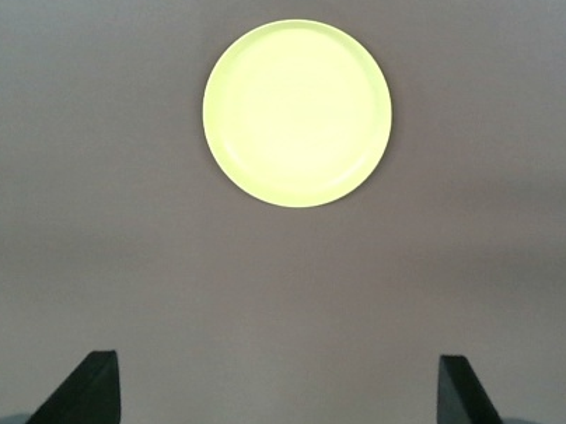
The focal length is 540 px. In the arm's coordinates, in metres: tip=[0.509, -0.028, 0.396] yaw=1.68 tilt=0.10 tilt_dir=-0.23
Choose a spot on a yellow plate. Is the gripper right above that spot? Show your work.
Yellow plate: pixel (296, 112)
Going straight down, the gripper lands at: (318, 148)
Error right in the image ~ -0.022 m
Error up in the image ~ 0.037 m
Image right, in the arm's axes = (cos(yaw), sin(yaw)) = (cos(1.68), sin(1.68)) = (-0.109, 0.994)
Image up, in the arm's axes = (-sin(yaw), cos(yaw)) = (-0.994, -0.109)
Move = error right * image right + error up * image up = -0.022 * (-0.109, 0.994) + 0.037 * (-0.994, -0.109) = (-0.034, -0.026) m
Target = tip + move = (0.509, -0.028) + (-0.034, -0.026) = (0.475, -0.054) m
Distance to move = sqrt((-0.034)**2 + (-0.026)**2) = 0.043 m
Lined up (within 0.02 m)? 0.043 >= 0.02, so no
